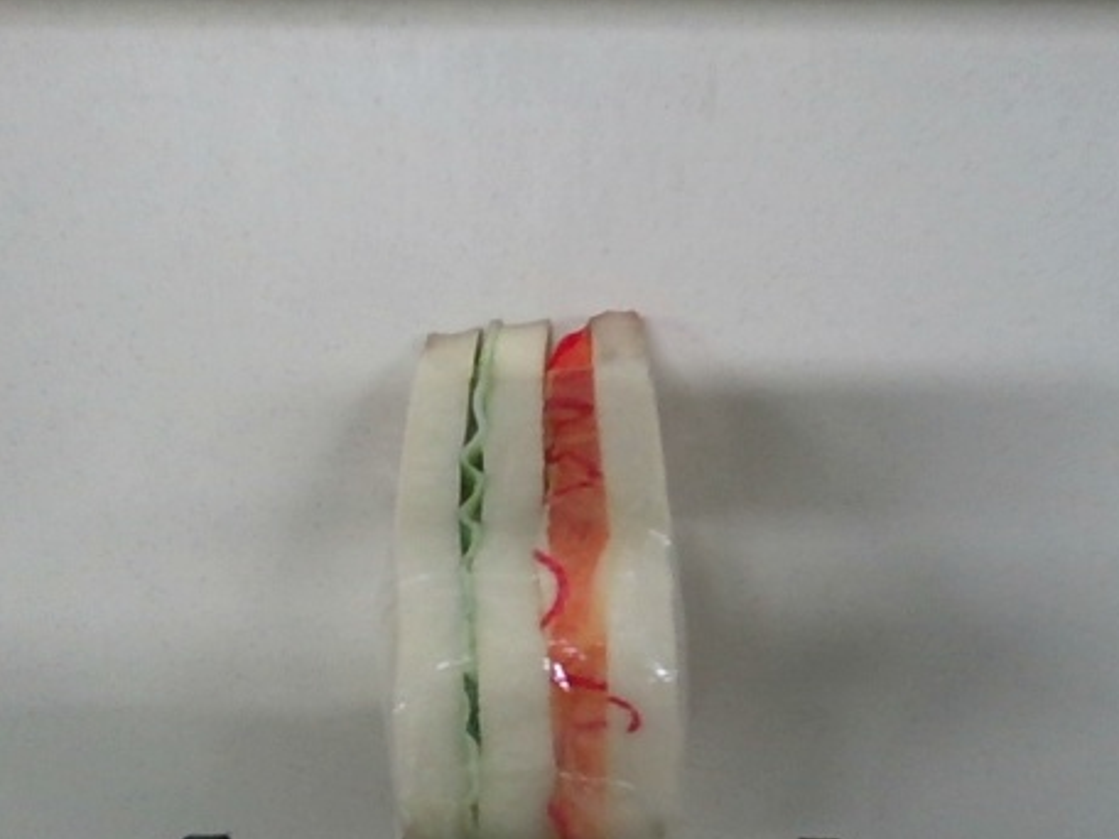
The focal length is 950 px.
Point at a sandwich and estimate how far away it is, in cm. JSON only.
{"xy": [536, 729], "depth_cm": 15.4}
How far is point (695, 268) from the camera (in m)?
0.200
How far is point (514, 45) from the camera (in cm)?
18.6
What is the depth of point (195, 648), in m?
0.223
